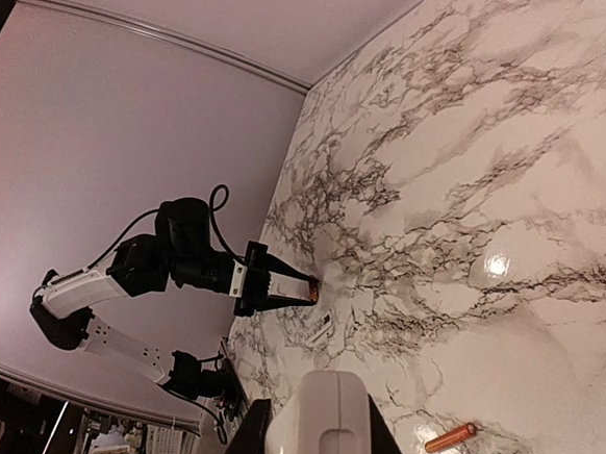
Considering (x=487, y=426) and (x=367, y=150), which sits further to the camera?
(x=367, y=150)

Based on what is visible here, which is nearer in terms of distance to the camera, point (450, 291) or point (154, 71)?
point (450, 291)

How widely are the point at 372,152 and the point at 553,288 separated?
32.7cm

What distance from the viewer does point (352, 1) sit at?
0.551 meters

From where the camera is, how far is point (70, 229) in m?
0.789

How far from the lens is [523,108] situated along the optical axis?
0.795 ft

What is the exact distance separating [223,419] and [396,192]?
0.631 metres

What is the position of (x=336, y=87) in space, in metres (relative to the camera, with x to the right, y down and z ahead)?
(0.070, -0.286, 0.700)

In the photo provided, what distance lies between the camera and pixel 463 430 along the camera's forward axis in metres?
0.197

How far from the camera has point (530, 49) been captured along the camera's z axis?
24.3 cm

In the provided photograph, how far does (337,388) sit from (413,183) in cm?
32.1

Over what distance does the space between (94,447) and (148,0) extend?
1.637 m

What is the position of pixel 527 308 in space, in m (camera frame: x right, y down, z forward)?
(0.145, 0.053, 0.197)

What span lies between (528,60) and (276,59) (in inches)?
28.83

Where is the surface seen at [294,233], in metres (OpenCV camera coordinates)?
(-0.016, 0.012, 0.659)

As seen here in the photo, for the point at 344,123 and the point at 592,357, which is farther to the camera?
the point at 344,123

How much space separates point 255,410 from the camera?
87mm

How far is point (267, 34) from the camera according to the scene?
29.76 inches

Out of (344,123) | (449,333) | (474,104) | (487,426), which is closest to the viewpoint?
(487,426)

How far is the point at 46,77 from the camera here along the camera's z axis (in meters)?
0.752

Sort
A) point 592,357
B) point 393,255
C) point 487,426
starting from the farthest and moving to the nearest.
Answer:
point 393,255, point 487,426, point 592,357

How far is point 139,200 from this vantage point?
0.848m

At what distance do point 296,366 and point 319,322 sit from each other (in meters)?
0.081
